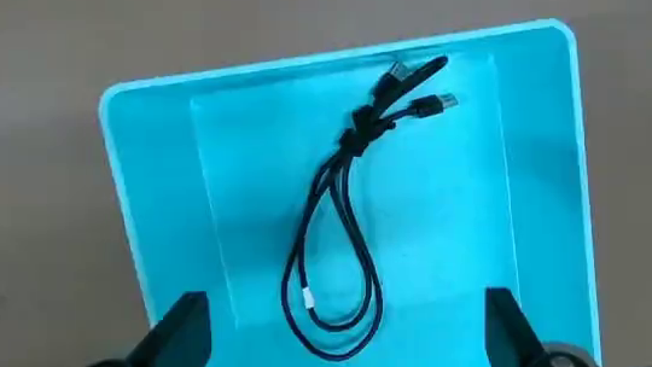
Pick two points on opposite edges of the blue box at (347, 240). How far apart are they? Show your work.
True span ≈ 24.1 cm
Opposite edges: (138, 272), (588, 204)
Span in the image = √((588 − 138)² + (272 − 204)²) = 455 px
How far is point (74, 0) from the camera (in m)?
0.311
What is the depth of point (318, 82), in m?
0.329
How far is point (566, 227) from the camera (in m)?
0.275
